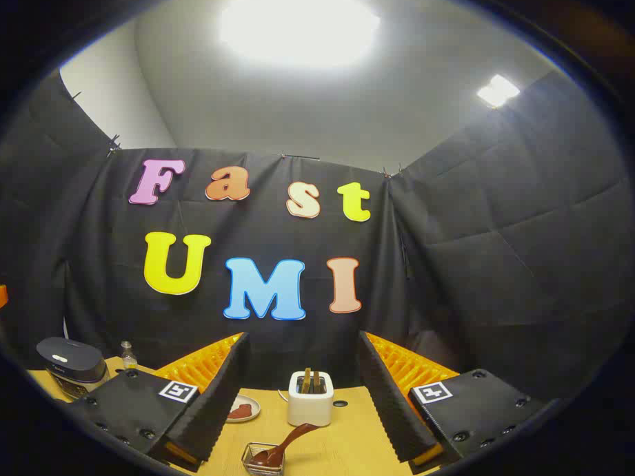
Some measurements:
Query: How far does the white chopstick holder near (310,400) sit from the point at (451,356)?
A) 978 mm
B) 631 mm
Result: B) 631 mm
Query: Tell me the distance from the viewpoint to the point at (418,103).
A) 1915 mm
B) 928 mm
C) 3953 mm
D) 449 mm
Result: A) 1915 mm
Query: Find the distance between the point at (310,349) and the point at (378,262).
A) 927 mm
B) 406 mm
C) 613 mm
Result: C) 613 mm
Query: In this picture, how far from the camera is the white chopstick holder near (310,400)?
A) 703 mm
B) 413 mm
Result: B) 413 mm
Query: Which is closer: the point at (204,198), the point at (451,356)?
A) the point at (451,356)
B) the point at (204,198)
Result: A) the point at (451,356)
Query: Guess how far the point at (329,281) is from the lens.
A) 1059 mm
B) 4955 mm
C) 2291 mm
Result: A) 1059 mm
